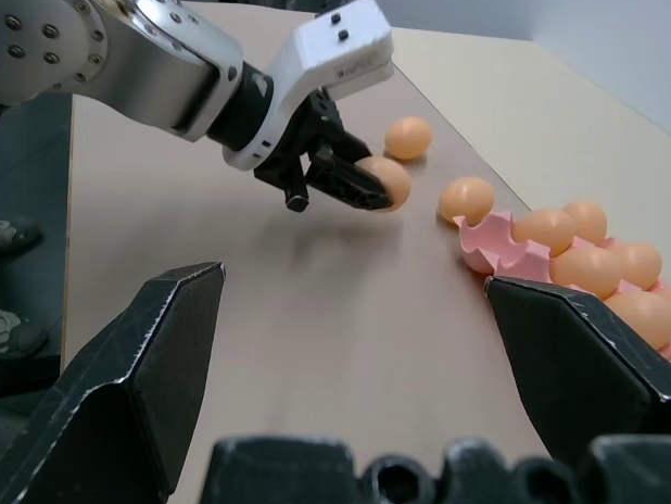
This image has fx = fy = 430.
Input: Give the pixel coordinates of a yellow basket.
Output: I can't spot any yellow basket.
Input: Give a pixel on an egg, and its distance along the optical axis in centimetres.
Output: (385, 184), 30.0 centimetres
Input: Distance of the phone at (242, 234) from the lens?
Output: I can't see the phone here.
